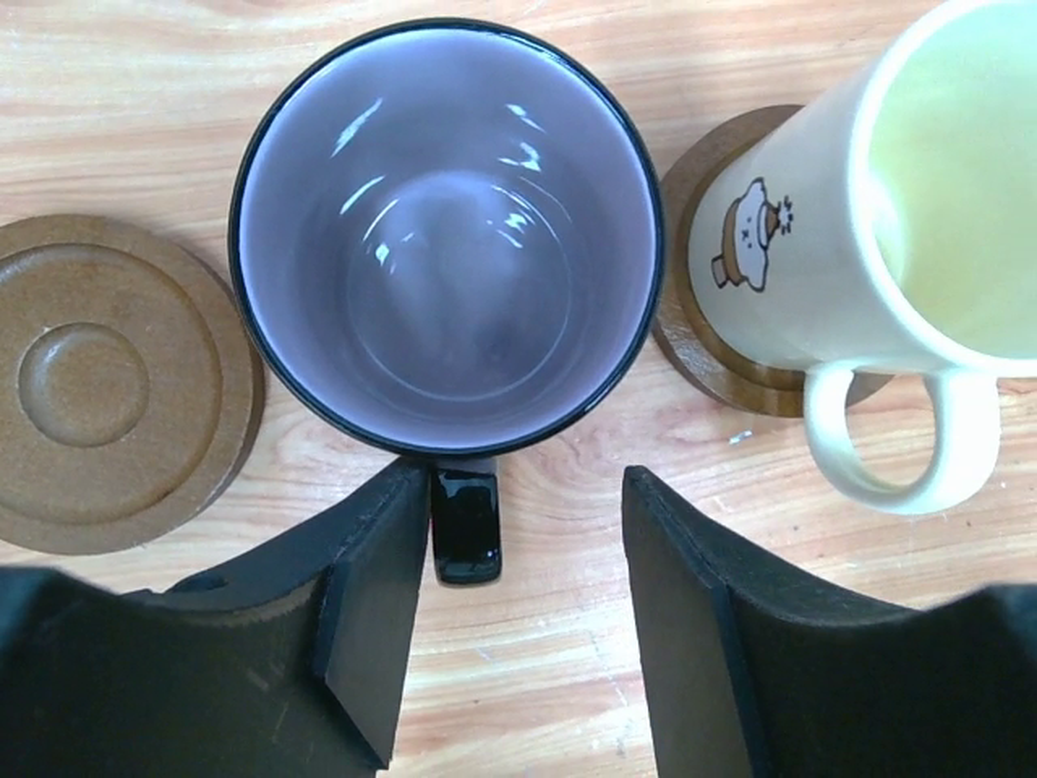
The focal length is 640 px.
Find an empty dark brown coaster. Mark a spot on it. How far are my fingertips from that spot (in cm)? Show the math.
Where the fingertips would meet: pixel (525, 473), depth ≈ 14.9 cm
Empty dark brown coaster: pixel (114, 404), depth ≈ 20.7 cm
Forward = object depth − fingertip depth = 20.7 − 14.9 = 5.8 cm
Right of the fingertips ≈ -13.6 cm
Down from the fingertips ≈ -1.5 cm
Straight-line distance = √(forward² + right² + down²) = √(5.8² + (-13.6)² + (-1.5)²) = 14.9 cm
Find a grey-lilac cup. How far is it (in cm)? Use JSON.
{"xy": [448, 243], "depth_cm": 18.3}
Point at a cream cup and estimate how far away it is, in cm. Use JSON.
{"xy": [908, 243], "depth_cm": 20.7}
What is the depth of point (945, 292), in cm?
18.9
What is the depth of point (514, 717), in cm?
22.8
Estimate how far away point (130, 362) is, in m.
0.21
